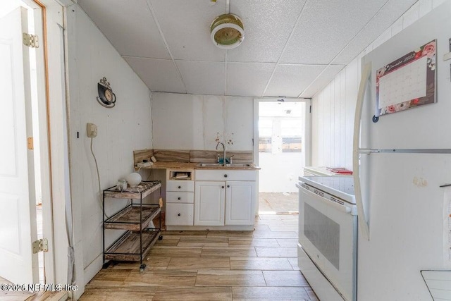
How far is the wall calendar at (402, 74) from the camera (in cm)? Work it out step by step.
Edges: (436, 39), (374, 115)
Real size ≈ 38.4 cm
Size in the image = sqrt((436 - 374)^2 + (115 - 39)^2) = 98 px
Focal length ≈ 180 px
Distance from the camera = focal length * real size / size in the image = 180 * 38.4 / 98 = 70.5 cm
